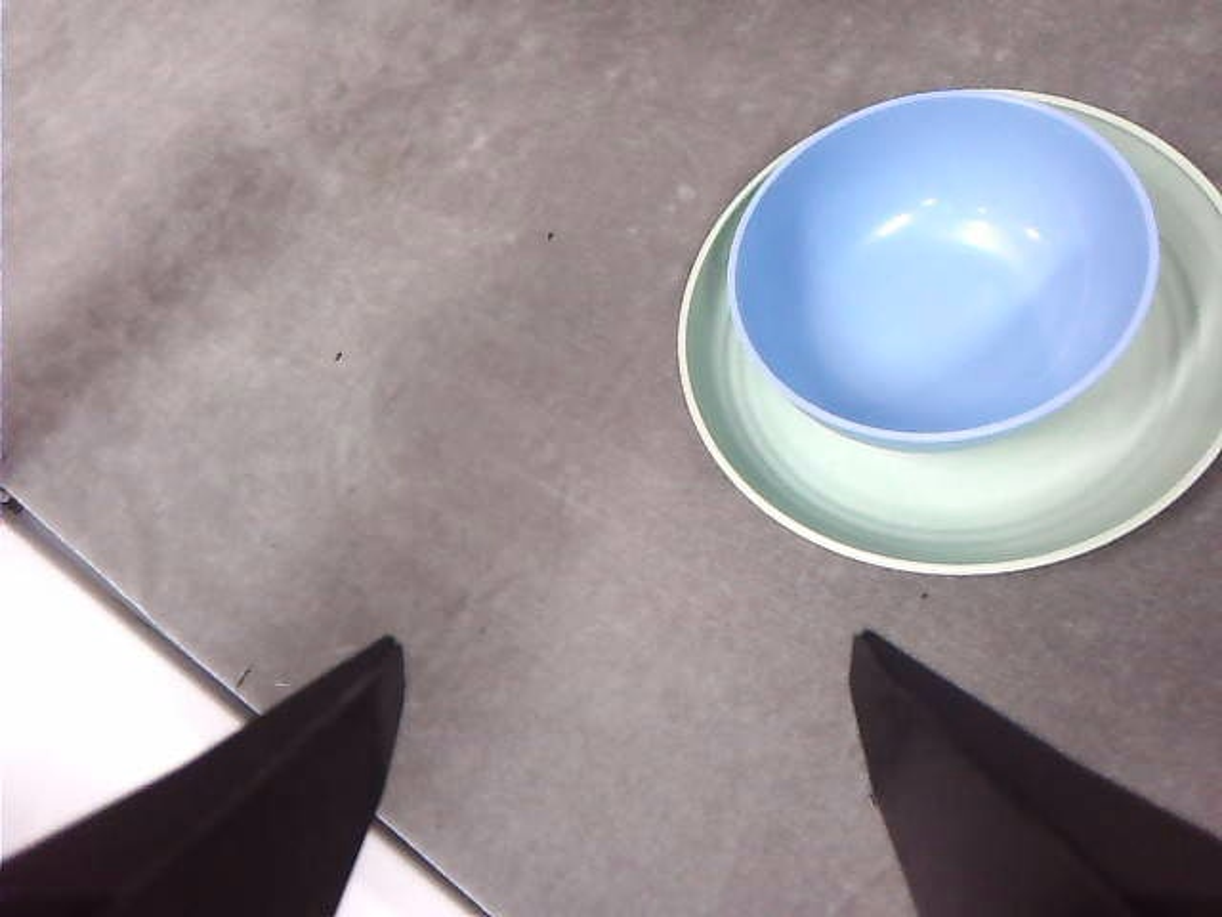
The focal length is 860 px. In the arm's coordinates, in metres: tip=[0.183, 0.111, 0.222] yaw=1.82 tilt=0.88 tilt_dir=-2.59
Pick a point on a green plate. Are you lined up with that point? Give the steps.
Green plate: pixel (1051, 491)
Going straight down, the gripper lands at: (824, 791)
Gap right in the picture ~ 0.089 m
Gap up in the picture ~ 0.097 m
Picture right, in the arm's axes = (cos(yaw), sin(yaw)) = (cos(1.82), sin(1.82)) = (-0.247, 0.969)
Picture up, in the arm's axes = (-sin(yaw), cos(yaw)) = (-0.969, -0.247)
Move = gap right * picture right + gap up * picture up = 0.089 * (-0.247, 0.969) + 0.097 * (-0.969, -0.247) = (-0.116, 0.062) m
New position = tip + move = (0.183, 0.111) + (-0.116, 0.062) = (0.067, 0.173) m
Length of the move = sqrt((-0.116)**2 + 0.062**2) = 0.132 m
Lined up (within 0.02 m)? 0.132 >= 0.02, so no
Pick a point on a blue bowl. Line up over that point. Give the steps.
Blue bowl: pixel (944, 258)
Going straight down, the gripper lands at: (824, 791)
Gap right in the picture ~ 0.069 m
Gap up in the picture ~ 0.203 m
Picture right, in the arm's axes = (cos(yaw), sin(yaw)) = (cos(1.82), sin(1.82)) = (-0.247, 0.969)
Picture up, in the arm's axes = (-sin(yaw), cos(yaw)) = (-0.969, -0.247)
Move = gap right * picture right + gap up * picture up = 0.069 * (-0.247, 0.969) + 0.203 * (-0.969, -0.247) = (-0.214, 0.017) m
New position = tip + move = (0.183, 0.111) + (-0.214, 0.017) = (-0.031, 0.128) m
Length of the move = sqrt((-0.214)**2 + 0.017**2) = 0.215 m
Lined up to begin with (within 0.02 m)? 0.215 >= 0.02, so no
